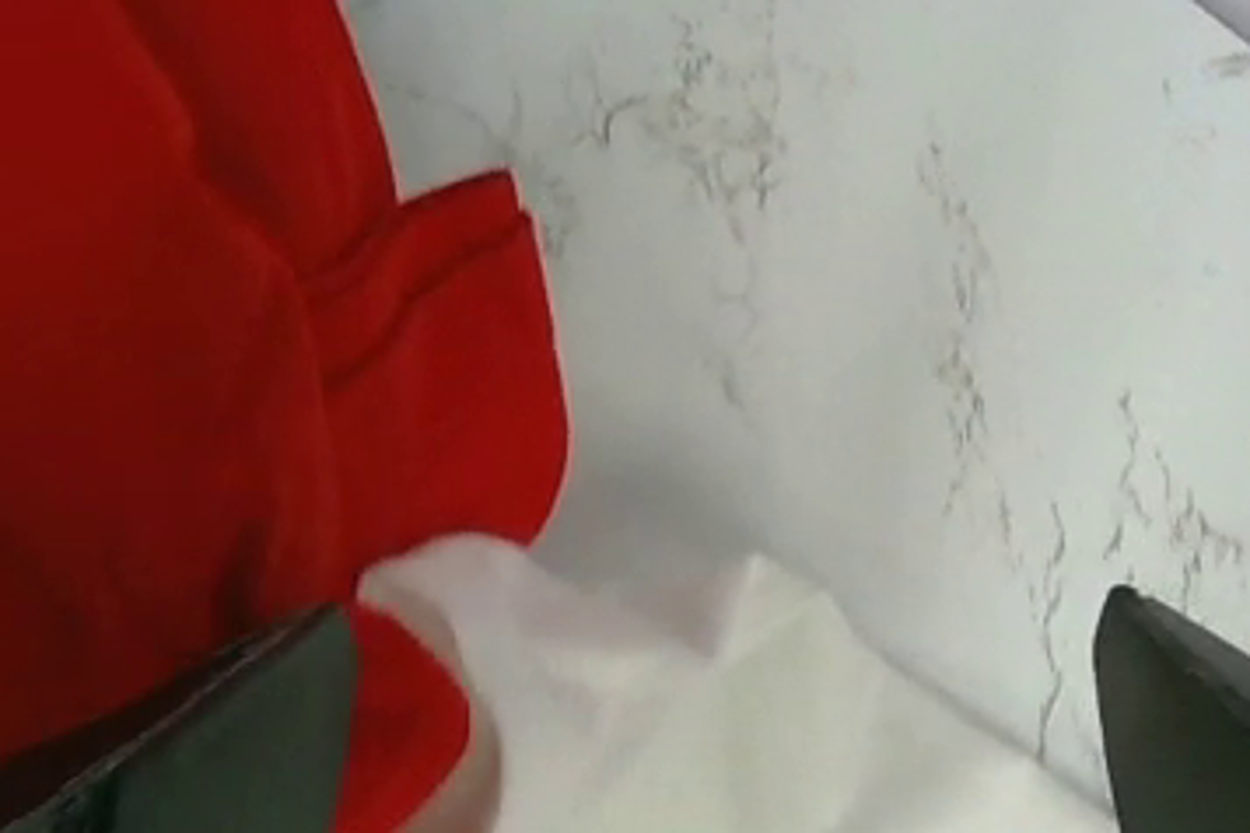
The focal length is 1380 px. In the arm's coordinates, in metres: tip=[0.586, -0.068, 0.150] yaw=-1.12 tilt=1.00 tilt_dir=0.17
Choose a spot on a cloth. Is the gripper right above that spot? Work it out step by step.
Cloth: pixel (40, 355)
Going straight down, the gripper lands at: (466, 599)
Offset right in the picture ≈ -0.067 m
Offset up in the picture ≈ 0.027 m
Picture right, in the arm's axes = (cos(yaw), sin(yaw)) = (cos(-1.12), sin(-1.12)) = (0.436, -0.900)
Picture up, in the arm's axes = (-sin(yaw), cos(yaw)) = (0.900, 0.436)
Move = offset right · picture right + offset up · picture up = -0.067 · (0.436, -0.900) + 0.027 · (0.900, 0.436) = (-0.005, 0.072) m
Target = tip + move = (0.586, -0.068) + (-0.005, 0.072) = (0.581, 0.004) m
Length of the move = √((-0.005)² + 0.072²) = 0.072 m
Lined up (within 0.02 m)? 0.072 ≥ 0.02, so no
